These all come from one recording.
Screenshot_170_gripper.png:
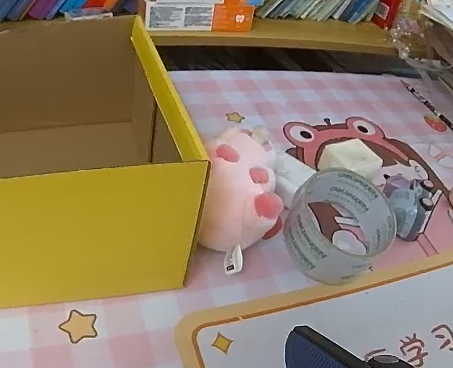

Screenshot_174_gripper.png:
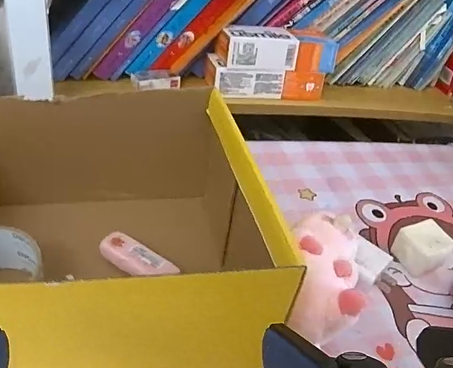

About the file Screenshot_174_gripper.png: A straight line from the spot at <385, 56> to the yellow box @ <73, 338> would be sixty centimetres long.
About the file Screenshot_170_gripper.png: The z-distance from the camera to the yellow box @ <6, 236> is twenty-four centimetres.
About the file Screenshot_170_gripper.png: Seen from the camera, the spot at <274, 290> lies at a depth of thirty-five centimetres.
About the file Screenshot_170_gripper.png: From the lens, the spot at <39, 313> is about twenty-nine centimetres away.
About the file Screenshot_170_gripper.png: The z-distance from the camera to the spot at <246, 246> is thirty-four centimetres.
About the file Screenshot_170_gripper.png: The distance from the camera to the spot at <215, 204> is thirty-two centimetres.
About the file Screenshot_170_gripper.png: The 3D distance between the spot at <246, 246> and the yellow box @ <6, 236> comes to seventeen centimetres.
